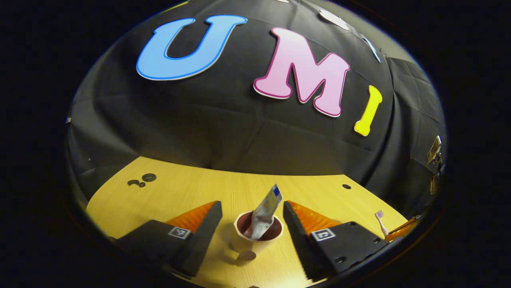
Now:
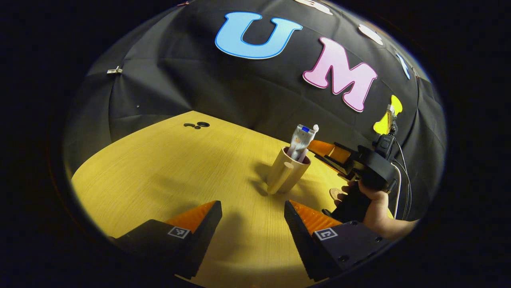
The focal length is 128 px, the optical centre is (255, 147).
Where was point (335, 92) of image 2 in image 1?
[303, 99]
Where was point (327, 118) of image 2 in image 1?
[299, 135]
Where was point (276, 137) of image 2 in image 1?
[241, 171]
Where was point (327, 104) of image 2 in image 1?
[295, 118]
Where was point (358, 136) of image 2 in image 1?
[339, 144]
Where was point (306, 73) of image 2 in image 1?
[258, 82]
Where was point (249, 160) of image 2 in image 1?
hidden
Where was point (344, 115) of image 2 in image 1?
[319, 126]
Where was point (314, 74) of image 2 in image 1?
[269, 81]
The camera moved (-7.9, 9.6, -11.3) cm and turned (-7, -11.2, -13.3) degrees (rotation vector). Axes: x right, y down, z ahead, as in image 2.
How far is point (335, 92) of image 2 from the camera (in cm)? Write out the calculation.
In image 1: (303, 99)
Lens distortion: too large to triangulate
Estimated depth ≈ 40.6 cm
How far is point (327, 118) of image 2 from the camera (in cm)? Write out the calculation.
In image 1: (299, 135)
Lens distortion: too large to triangulate
Estimated depth ≈ 48.8 cm
